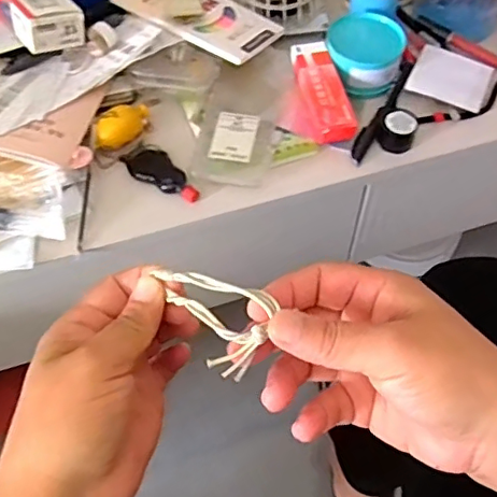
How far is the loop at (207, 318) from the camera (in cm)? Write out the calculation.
Edge pixels: (151, 270), (277, 312)
Actual size ≈ 6.2 cm
Apparent size = √((277 − 151)² + (312 − 270)²) = 133 px
Focal length ≈ 600 px
Depth = focal length × actual size / apparent size = 600 × 6.2 / 133 = 28.0 cm
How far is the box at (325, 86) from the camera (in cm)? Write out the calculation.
Edge pixels: (315, 42), (331, 144)
Actual size ≈ 10.1 cm
Apparent size = √((331 − 315)² + (144 − 42)²) = 103 px
Depth = focal length × actual size / apparent size = 600 × 10.1 / 103 = 58.8 cm
